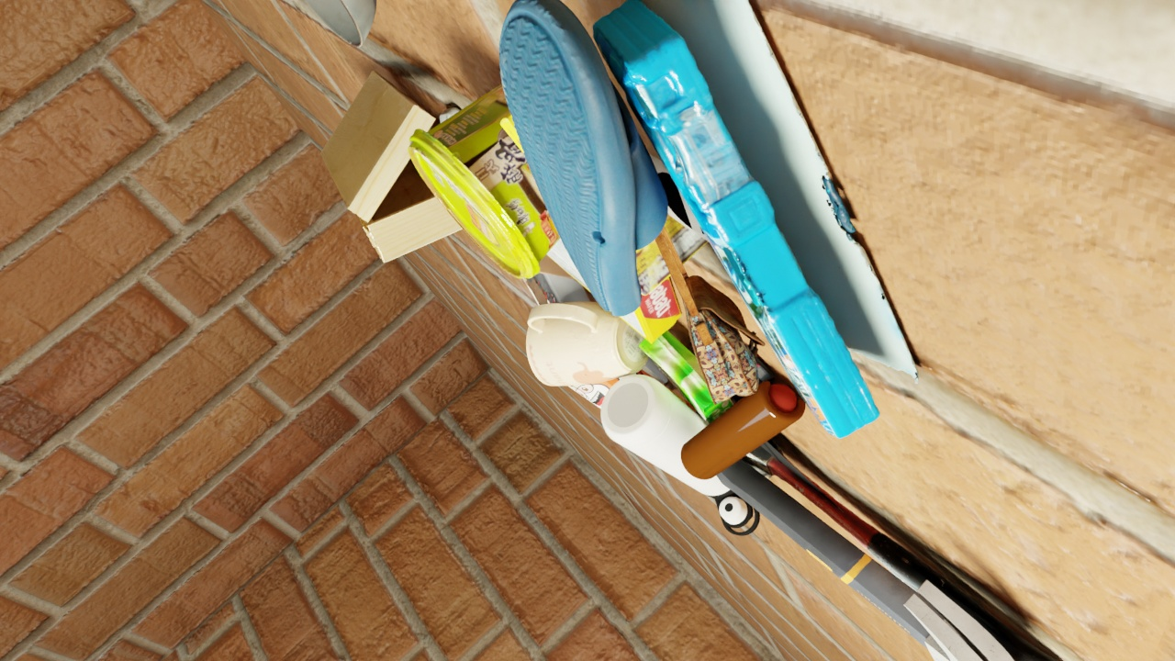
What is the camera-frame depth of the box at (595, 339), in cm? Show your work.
Edges: (525, 355), (648, 356)
Real size across the line of sight ≈ 13.7 cm
Size in the image = sqrt((648 - 525)^2 + (356 - 355)^2) = 123 px
Focal length ≈ 840 px
Distance from the camera = focal length * real size / size in the image = 840 * 13.7 / 123 = 93.6 cm
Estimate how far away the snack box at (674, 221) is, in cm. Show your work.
Edges: (500, 125), (703, 244)
Real size across the line of sight ≈ 15.5 cm
Size in the image = sqrt((703 - 500)^2 + (244 - 125)^2) = 235 px
Distance from the camera = focal length * real size / size in the image = 840 * 15.5 / 235 = 55.4 cm
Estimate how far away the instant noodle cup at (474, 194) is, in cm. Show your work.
Edges: (448, 118), (535, 275)
Real size across the line of sight ≈ 14.4 cm
Size in the image = sqrt((535 - 448)^2 + (275 - 118)^2) = 179 px
Distance from the camera = focal length * real size / size in the image = 840 * 14.4 / 179 = 67.6 cm
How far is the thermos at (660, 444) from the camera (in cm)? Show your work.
Edges: (604, 399), (758, 518)
Real size across the line of sight ≈ 19.5 cm
Size in the image = sqrt((758 - 604)^2 + (518 - 399)^2) = 195 px
Distance from the camera = focal length * real size / size in the image = 840 * 19.5 / 195 = 84.0 cm
